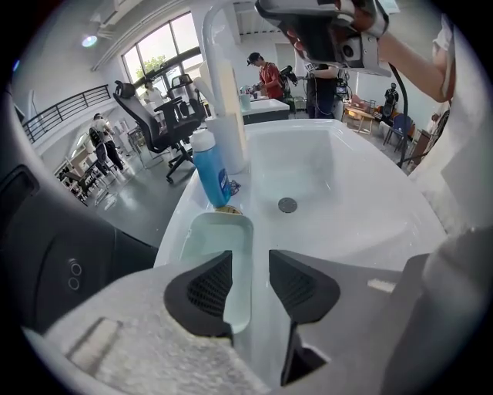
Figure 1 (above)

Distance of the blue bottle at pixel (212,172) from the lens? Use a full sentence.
Measured from the camera, the blue bottle at pixel (212,172) is 5 inches away.
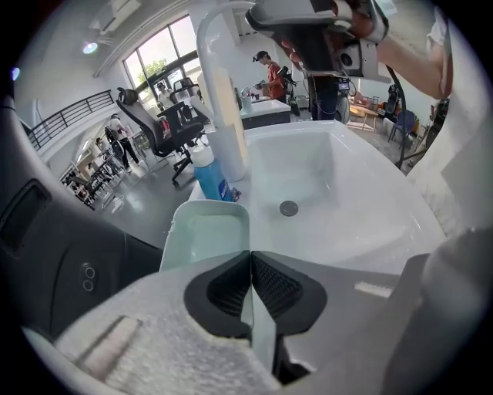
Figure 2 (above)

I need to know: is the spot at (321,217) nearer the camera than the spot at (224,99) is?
No.
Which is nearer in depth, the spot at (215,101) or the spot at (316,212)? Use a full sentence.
Between the spot at (215,101) and the spot at (316,212), the one more in the foreground is the spot at (215,101).
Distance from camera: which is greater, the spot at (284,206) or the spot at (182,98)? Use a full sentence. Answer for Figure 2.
Looking at the spot at (284,206) and the spot at (182,98), the one further back is the spot at (182,98).
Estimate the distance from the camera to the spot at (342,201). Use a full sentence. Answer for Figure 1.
The z-distance from the camera to the spot at (342,201) is 11 inches.
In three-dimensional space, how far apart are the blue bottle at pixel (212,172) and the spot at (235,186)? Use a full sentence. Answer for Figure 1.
distance from the blue bottle at pixel (212,172) to the spot at (235,186) is roughly 3 inches
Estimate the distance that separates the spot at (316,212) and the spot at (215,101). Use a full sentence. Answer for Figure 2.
The Euclidean distance from the spot at (316,212) to the spot at (215,101) measures 15 inches.
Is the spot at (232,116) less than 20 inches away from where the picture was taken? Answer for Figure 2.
Yes.
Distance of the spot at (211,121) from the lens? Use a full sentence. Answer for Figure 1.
The distance between the lens and the spot at (211,121) is 6 inches.
